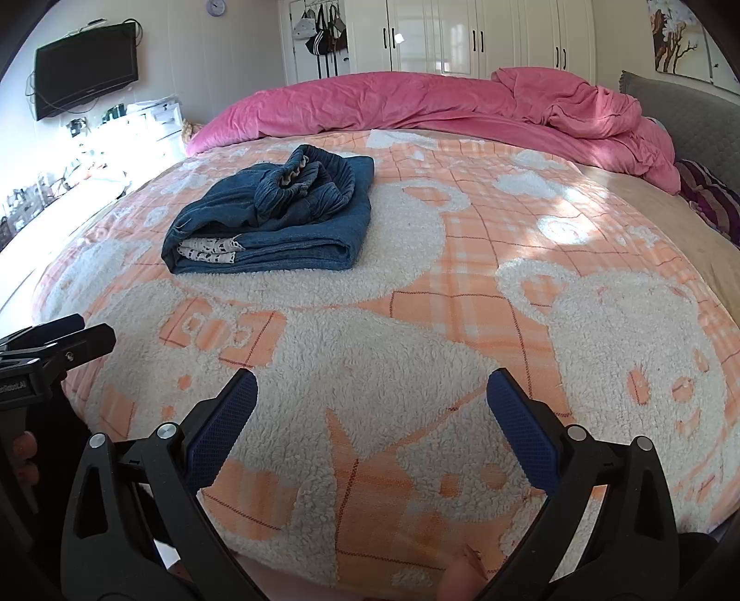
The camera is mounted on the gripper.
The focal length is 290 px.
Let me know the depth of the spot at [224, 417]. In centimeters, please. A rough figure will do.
about 8 centimeters
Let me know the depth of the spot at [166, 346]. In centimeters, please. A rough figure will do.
about 16 centimeters
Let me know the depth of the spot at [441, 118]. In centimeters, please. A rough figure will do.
about 68 centimeters
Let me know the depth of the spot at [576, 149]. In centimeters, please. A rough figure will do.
about 54 centimeters
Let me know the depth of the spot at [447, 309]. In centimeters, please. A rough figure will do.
about 17 centimeters
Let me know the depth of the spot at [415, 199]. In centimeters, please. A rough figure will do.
about 31 centimeters
